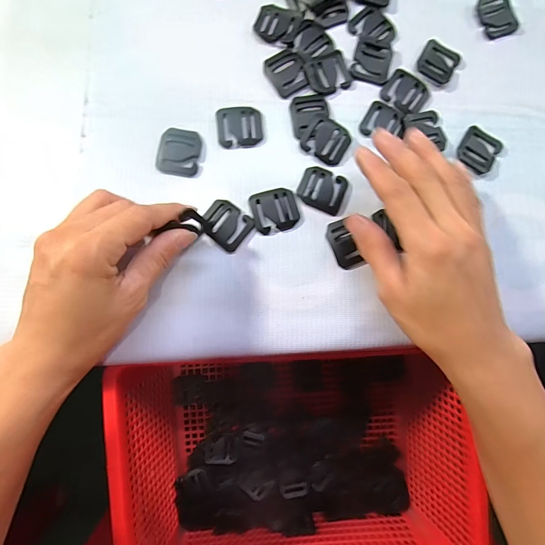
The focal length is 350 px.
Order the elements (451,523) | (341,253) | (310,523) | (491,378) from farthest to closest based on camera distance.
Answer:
(310,523) → (451,523) → (341,253) → (491,378)

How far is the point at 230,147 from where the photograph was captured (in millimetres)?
269

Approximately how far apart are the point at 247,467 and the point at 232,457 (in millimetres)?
20

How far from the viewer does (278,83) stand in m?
0.28

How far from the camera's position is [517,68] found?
292 mm

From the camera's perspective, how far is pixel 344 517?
1.216 ft

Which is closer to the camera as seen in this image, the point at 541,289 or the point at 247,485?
the point at 541,289

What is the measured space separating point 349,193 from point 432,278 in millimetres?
101

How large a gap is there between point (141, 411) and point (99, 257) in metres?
0.18

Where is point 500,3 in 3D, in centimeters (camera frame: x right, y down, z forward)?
(19.2, -22.6, 29.3)

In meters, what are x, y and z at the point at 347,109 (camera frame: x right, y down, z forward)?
(0.059, -0.130, 0.277)

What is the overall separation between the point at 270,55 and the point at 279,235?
0.15 metres

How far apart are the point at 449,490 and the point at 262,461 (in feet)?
0.59

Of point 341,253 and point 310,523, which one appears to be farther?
point 310,523

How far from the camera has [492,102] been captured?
0.935 ft

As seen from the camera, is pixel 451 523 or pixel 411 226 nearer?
pixel 411 226

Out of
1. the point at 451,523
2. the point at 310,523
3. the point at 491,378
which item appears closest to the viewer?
the point at 491,378

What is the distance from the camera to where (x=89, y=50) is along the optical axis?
27.5cm

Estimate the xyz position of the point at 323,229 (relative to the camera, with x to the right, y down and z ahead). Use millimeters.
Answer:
(38, -32, 263)

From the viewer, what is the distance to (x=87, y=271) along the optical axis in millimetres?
183

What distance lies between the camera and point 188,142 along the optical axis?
264 millimetres

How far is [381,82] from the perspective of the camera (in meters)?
0.28

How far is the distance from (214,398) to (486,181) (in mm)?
324
